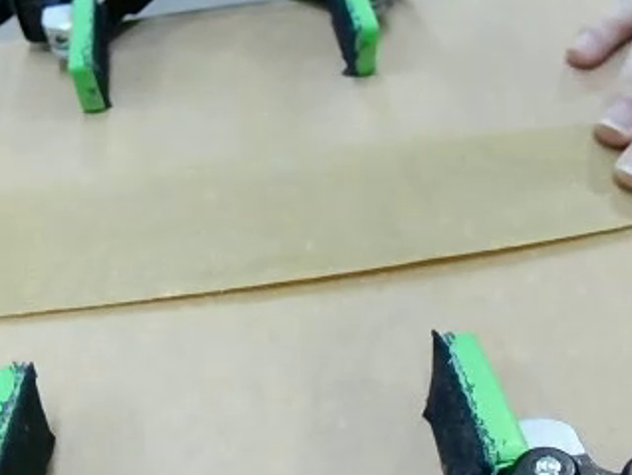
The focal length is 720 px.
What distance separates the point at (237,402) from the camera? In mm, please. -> 154
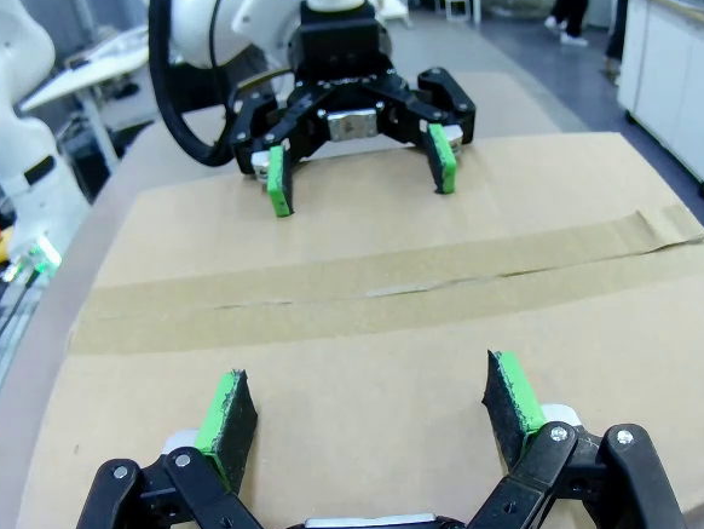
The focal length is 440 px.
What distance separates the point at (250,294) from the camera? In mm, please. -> 194
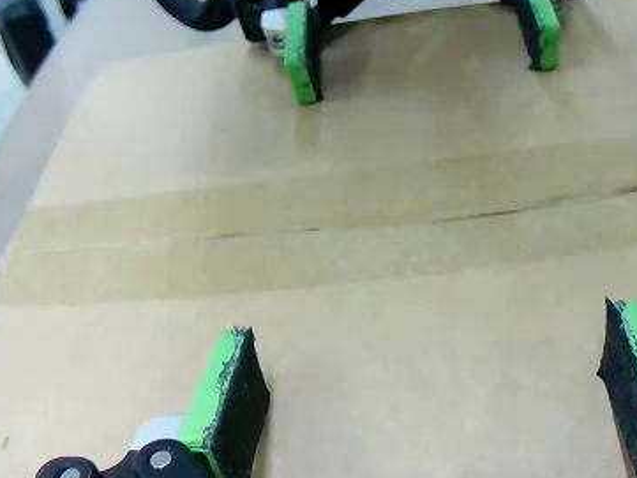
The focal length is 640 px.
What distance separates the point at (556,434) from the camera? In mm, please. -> 133
